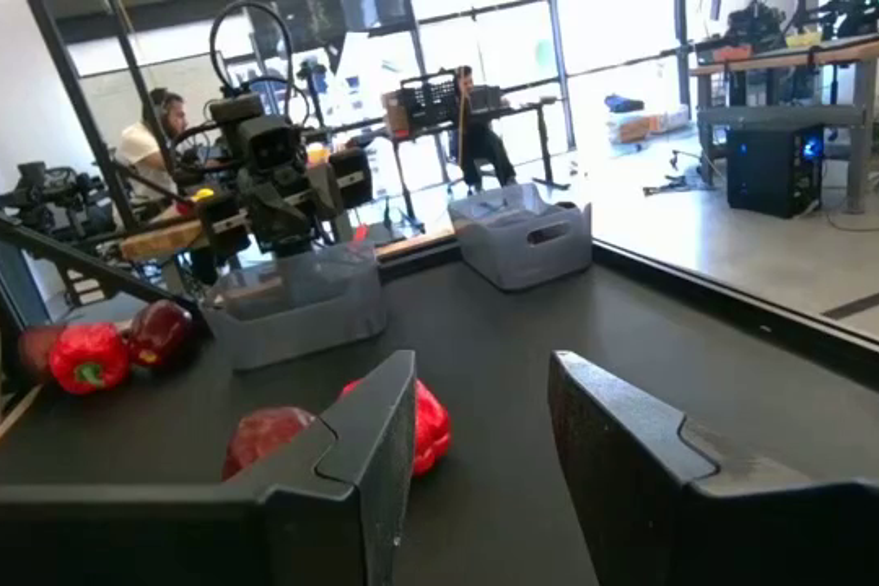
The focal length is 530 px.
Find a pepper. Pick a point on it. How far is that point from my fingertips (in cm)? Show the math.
Where the fingertips would meet: at (499, 385), depth ≈ 10.9 cm
Pepper: at (87, 352), depth ≈ 56.7 cm
Ahead = object depth - fingertip depth = 56.7 - 10.9 = 45.8 cm
Right of the fingertips ≈ -40.0 cm
Down from the fingertips ≈ 4.3 cm
Straight-line distance = √(ahead² + right² + down²) = √(45.8² + (-40.0)² + 4.3²) = 61.0 cm
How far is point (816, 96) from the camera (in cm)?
299.7
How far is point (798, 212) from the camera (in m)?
2.64
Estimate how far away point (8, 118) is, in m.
3.05
